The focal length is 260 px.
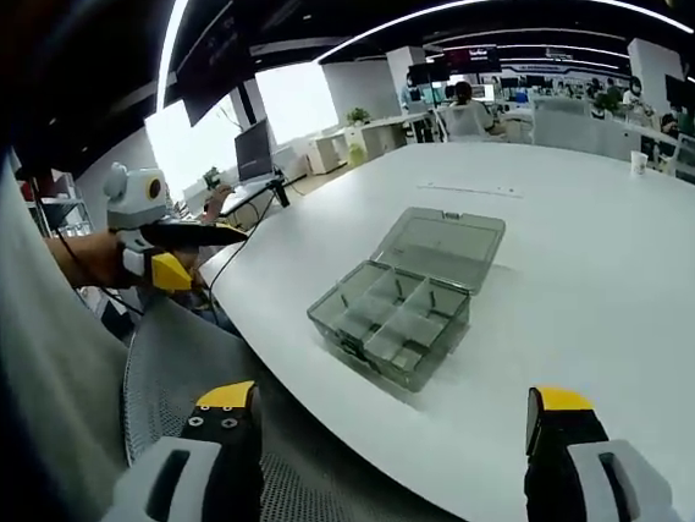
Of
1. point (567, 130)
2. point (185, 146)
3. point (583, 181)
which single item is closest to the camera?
point (583, 181)

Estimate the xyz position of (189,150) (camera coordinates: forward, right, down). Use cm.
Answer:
(311.2, -243.8, -166.0)

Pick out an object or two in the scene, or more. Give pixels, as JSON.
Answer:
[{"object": "bench", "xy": [610, 295]}, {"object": "box", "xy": [390, 319]}]

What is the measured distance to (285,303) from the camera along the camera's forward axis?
43.2cm

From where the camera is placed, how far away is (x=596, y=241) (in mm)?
283

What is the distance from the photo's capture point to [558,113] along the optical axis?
67.0 centimetres

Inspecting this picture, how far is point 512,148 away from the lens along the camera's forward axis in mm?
829

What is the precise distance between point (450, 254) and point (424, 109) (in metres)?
4.403

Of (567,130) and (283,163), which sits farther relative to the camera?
(283,163)

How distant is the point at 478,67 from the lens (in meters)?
1.994

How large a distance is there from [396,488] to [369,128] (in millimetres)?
4175

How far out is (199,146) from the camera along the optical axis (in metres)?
3.191

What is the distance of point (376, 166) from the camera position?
41.60 inches

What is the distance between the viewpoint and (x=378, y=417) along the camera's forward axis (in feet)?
0.717

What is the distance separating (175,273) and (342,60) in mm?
5851

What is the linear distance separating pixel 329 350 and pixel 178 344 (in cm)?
19.6

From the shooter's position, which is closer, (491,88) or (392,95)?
(491,88)

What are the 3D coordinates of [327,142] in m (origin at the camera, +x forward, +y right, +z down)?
(4.345, -0.409, -2.151)
